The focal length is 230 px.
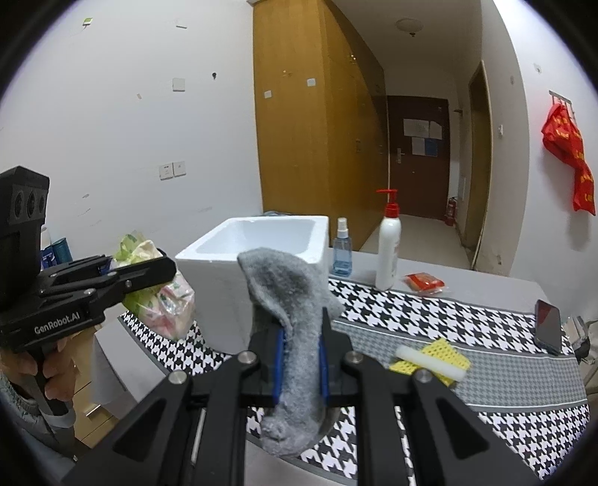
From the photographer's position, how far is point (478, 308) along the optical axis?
1.134ft

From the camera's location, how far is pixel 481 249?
160.4 centimetres

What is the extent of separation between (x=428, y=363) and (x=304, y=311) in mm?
254

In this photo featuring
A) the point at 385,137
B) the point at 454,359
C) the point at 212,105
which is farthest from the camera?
the point at 385,137

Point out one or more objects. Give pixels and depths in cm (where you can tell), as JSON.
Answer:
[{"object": "table", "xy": [497, 333]}, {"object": "small spray bottle", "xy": [342, 252], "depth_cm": 49.7}, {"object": "yellow sponge", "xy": [445, 359], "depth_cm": 25.0}, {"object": "white pump bottle", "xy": [389, 247], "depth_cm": 40.4}, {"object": "grey sock", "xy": [292, 318], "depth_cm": 9.8}]

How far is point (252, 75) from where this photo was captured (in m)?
1.36

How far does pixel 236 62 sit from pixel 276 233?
5.396 ft

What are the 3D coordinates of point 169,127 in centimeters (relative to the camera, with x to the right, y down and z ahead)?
(-72.5, -70.4, 97.9)

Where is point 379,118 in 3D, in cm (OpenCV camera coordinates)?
(111.7, -188.9, 263.7)

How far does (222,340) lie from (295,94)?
1.60m

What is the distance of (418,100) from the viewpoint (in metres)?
2.70

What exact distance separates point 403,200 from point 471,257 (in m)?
1.80

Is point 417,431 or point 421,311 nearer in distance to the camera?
point 417,431

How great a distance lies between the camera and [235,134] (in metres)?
1.42

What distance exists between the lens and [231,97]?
1.27 m

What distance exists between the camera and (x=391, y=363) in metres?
0.28

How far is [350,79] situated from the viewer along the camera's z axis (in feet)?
5.04

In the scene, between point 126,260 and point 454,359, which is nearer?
point 126,260
